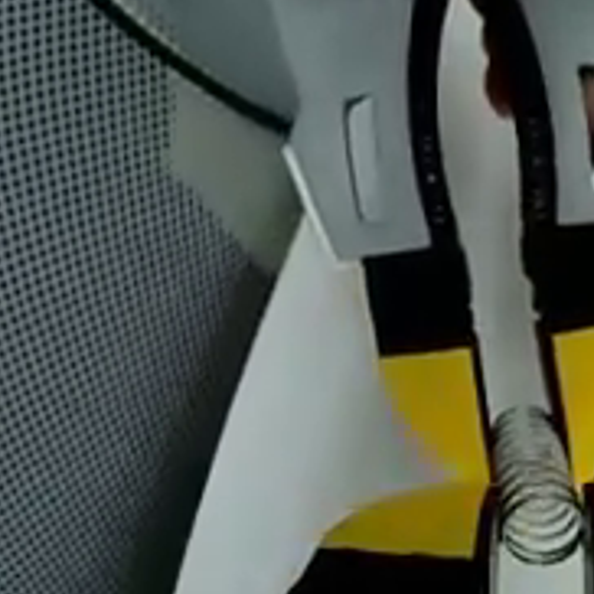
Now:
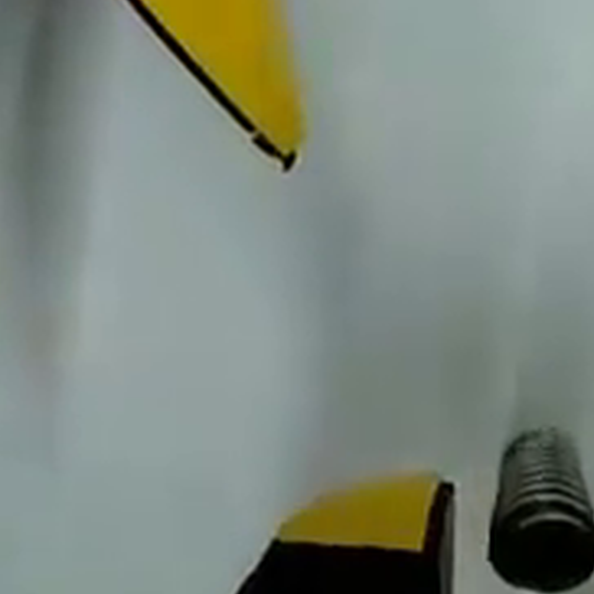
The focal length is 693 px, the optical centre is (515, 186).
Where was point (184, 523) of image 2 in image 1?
[546, 571]
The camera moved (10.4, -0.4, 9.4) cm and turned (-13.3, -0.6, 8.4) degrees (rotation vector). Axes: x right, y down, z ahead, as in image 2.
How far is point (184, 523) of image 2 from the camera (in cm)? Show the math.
Match in image 1: (546, 571)
Lens distortion: too large to triangulate
Depth ≈ 13.3 cm
